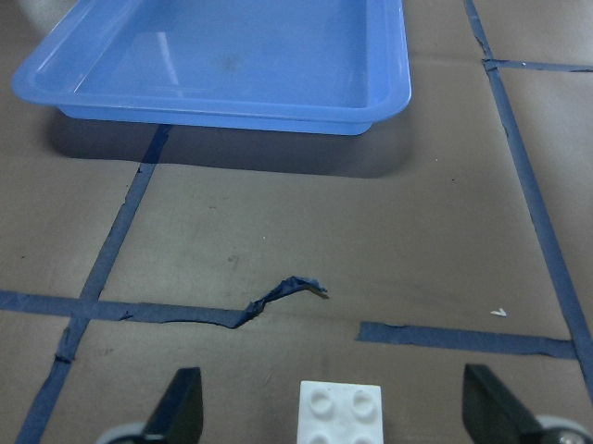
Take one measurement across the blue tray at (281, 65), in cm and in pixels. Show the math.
True size: about 26.0 cm
Edge pixels: (20, 67), (408, 67)
Apparent size = 408 - 20 = 388 px
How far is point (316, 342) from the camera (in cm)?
20.2
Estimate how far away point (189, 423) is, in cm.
13.1
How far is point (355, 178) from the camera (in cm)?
26.8
